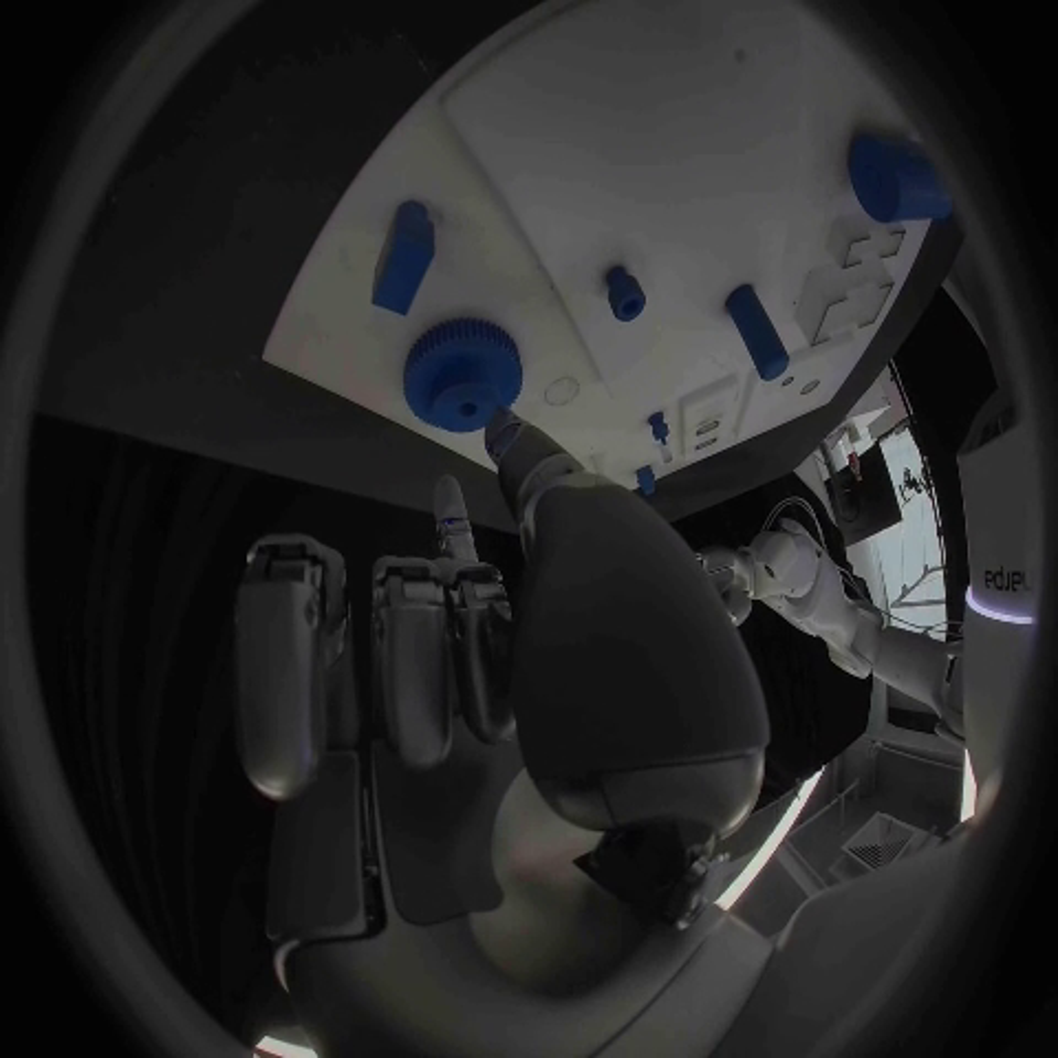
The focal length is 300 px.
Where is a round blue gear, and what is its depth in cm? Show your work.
Position in the image: (463, 369)
Endpoints: (462, 320), (462, 430)
Apparent span = 430 - 320 = 110 px
True span ≈ 4.8 cm
Depth = focal length * true span / apparent span = 300 * 4.8 / 110 = 13.1 cm
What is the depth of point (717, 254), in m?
0.087
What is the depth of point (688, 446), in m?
0.275
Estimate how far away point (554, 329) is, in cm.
13.5
